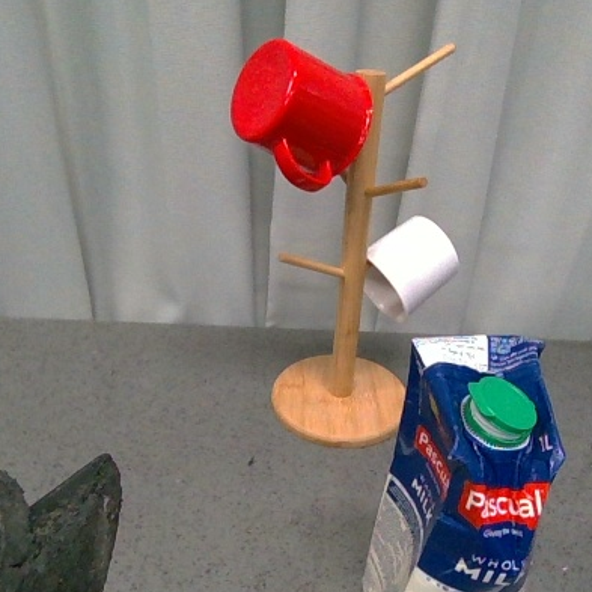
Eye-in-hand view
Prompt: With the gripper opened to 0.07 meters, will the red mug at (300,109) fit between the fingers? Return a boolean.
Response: False

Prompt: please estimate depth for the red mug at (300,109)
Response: It's roughly 37.2 centimeters from the lens.

